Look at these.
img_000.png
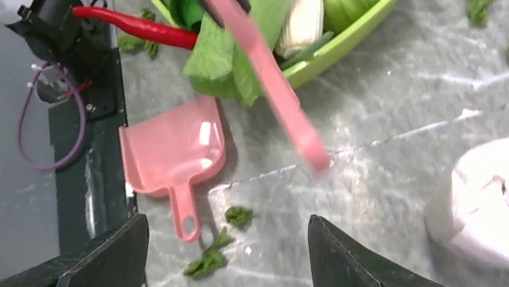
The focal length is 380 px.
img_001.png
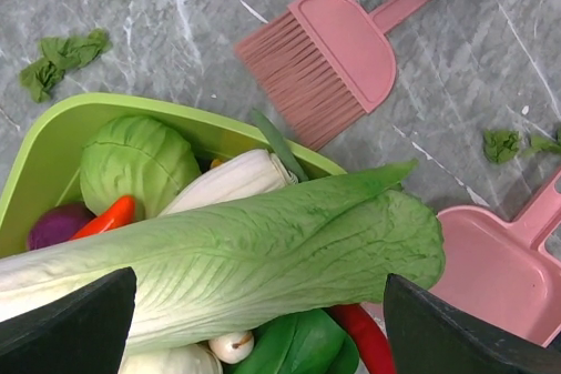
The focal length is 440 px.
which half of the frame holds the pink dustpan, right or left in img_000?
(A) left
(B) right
(A) left
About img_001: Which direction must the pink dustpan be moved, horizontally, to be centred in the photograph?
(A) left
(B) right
(A) left
